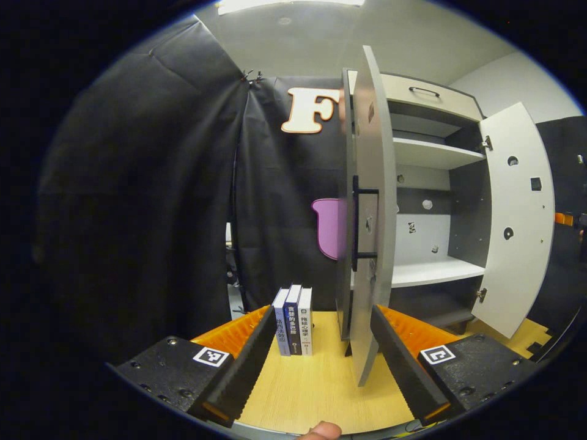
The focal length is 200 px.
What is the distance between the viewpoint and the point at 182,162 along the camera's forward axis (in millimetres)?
505

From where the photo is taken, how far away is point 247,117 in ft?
2.375

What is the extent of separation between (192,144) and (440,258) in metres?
1.033

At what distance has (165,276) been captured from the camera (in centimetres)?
47.9

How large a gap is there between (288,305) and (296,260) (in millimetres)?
331

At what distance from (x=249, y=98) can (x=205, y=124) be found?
35.2 cm

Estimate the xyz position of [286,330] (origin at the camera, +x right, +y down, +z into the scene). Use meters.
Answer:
(-0.031, 0.343, 0.461)

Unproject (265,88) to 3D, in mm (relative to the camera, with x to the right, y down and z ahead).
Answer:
(-167, -722, 744)

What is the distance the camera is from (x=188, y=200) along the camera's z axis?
0.548 meters

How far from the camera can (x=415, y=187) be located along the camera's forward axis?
0.665 m

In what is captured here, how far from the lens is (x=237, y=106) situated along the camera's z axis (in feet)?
2.216

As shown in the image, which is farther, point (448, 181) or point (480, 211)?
point (448, 181)

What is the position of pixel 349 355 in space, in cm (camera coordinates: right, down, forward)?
(15.5, 48.8, 45.9)

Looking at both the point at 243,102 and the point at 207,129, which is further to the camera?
the point at 243,102

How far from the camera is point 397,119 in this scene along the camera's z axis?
54.9 cm

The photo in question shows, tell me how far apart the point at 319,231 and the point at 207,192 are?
0.453m

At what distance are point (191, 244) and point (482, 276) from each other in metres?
0.949

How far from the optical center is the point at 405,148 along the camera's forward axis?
484mm

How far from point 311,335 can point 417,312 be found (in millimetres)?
385

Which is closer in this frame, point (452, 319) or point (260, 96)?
point (452, 319)

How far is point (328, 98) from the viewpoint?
704mm
